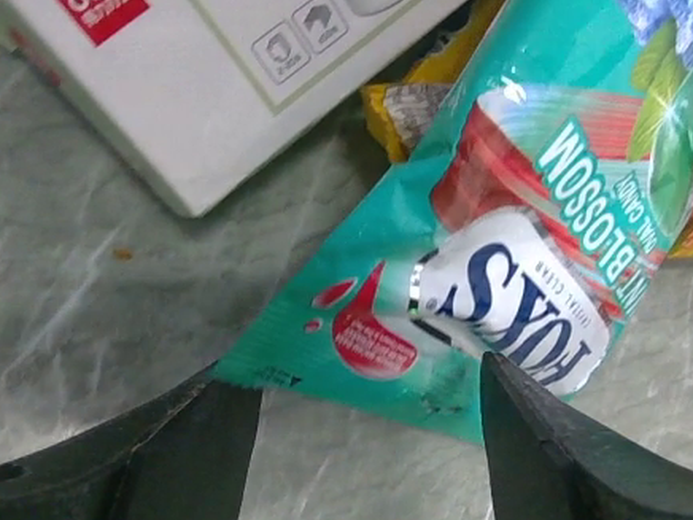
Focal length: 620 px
Q: Along the viewing direction, how far away is the point at (600, 355)? No need to be exact.
A: About 7 inches
Q: Give the 3D distance separating the point at (282, 516) and the point at (56, 449). No need to be exact.
A: About 4 inches
Q: How much farther from the viewer is the point at (282, 516) than the point at (56, 449)? No need to be exact.
A: About 4 inches
Q: i need the depth for the point at (40, 444)
No need to be exact.
A: About 6 inches
Q: i need the depth for the point at (501, 442)
No need to be exact.
A: About 5 inches
Q: From the viewpoint of this shot, is the point at (2, 226) under 4 inches away? Reply YES or NO.
A: NO
Q: What's the distance to the point at (275, 409) from the camera position? No need to be exact.
A: About 7 inches
Q: How far are the point at (2, 226) and the point at (40, 444) from each other? No need to be exact.
A: About 2 inches
